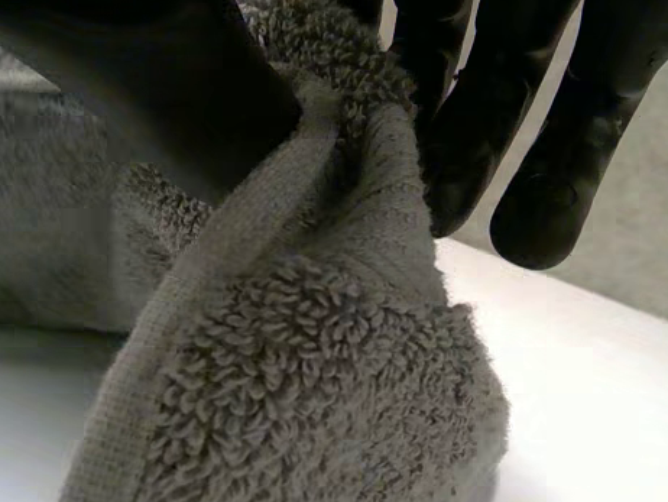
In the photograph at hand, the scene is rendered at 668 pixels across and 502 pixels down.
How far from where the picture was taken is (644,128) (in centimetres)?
60.1

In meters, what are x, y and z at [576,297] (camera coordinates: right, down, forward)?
(0.265, 0.051, 0.610)

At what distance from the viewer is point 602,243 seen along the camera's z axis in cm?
63.8

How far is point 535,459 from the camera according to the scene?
0.38m

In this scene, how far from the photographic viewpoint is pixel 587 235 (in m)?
0.64

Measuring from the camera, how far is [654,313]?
622mm

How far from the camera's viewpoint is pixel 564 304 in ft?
1.93

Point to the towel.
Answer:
[289, 407]

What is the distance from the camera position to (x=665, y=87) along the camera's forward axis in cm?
58.5

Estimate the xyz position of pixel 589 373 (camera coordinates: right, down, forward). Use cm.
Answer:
(22.0, 10.6, 47.7)

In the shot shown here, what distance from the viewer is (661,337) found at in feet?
1.85
